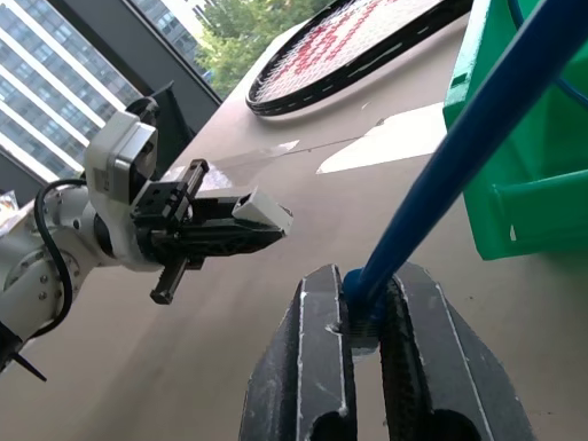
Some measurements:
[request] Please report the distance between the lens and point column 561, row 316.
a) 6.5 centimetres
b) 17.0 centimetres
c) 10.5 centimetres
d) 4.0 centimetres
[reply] b)
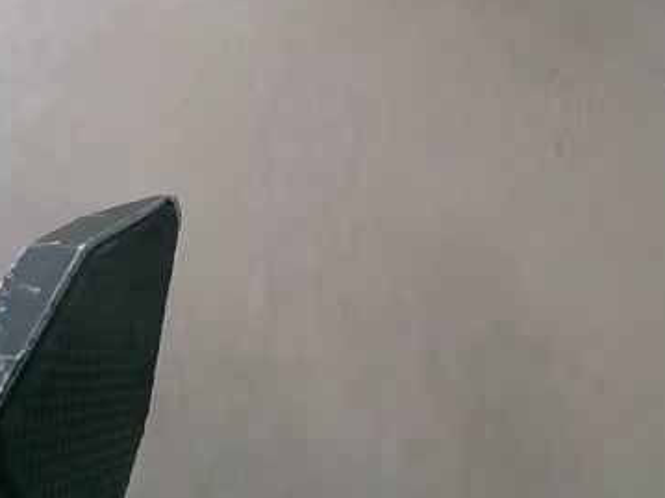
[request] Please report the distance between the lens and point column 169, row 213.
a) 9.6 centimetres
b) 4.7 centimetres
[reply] a)
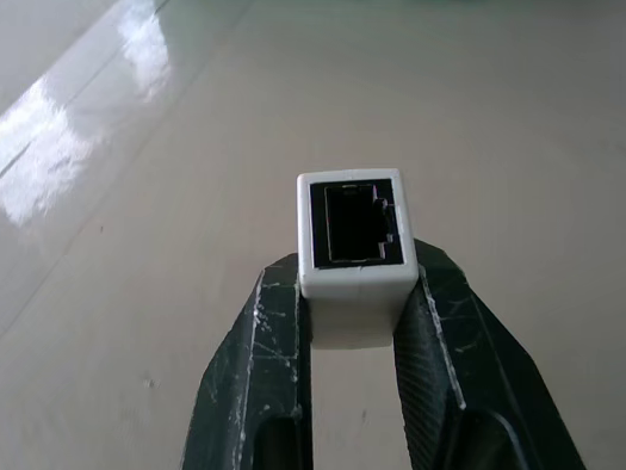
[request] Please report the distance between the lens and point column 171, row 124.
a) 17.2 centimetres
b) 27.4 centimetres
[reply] a)
